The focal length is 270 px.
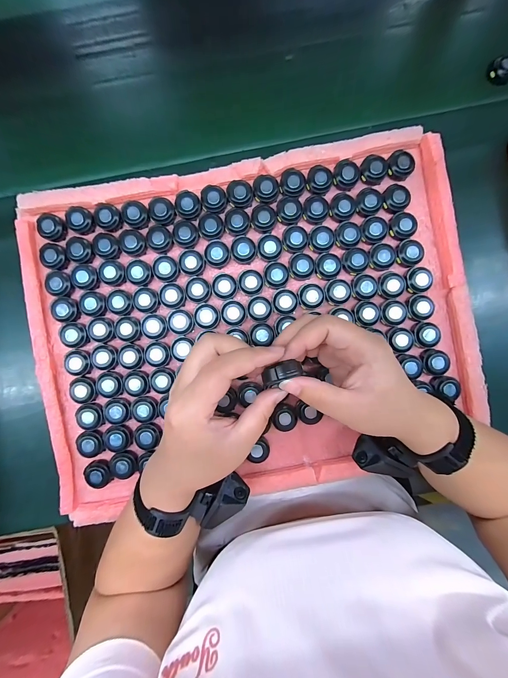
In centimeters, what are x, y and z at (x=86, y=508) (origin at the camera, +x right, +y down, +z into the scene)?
(-19.3, 19.6, 31.1)

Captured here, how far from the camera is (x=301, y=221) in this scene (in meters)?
0.317

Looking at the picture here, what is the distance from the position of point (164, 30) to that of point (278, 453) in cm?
56.3

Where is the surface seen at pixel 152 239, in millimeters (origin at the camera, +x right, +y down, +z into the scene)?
(-114, -112, 303)

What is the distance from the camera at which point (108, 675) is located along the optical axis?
0.192m

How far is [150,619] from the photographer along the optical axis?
243 mm

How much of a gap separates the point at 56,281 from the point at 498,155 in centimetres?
55.3

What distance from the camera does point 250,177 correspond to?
310 millimetres

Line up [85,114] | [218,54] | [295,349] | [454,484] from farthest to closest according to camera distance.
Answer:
1. [85,114]
2. [218,54]
3. [454,484]
4. [295,349]

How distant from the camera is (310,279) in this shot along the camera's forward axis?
31.5 cm

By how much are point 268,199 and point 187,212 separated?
9.4 centimetres

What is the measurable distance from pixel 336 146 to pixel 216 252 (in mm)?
183

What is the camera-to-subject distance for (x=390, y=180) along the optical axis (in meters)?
0.313

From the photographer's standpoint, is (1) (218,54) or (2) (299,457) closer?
(2) (299,457)

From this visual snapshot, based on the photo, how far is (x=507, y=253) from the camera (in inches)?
13.42

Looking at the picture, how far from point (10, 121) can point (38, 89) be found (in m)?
0.069

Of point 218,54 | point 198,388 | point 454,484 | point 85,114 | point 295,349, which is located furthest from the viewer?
point 85,114

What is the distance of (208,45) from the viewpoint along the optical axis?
0.359 metres

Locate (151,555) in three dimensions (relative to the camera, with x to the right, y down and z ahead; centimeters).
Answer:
(-10.0, 21.1, 26.3)

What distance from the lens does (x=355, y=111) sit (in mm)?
376

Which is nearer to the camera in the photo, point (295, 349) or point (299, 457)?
point (295, 349)

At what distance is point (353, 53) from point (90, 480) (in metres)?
0.609

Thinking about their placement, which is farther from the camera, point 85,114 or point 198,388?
point 85,114
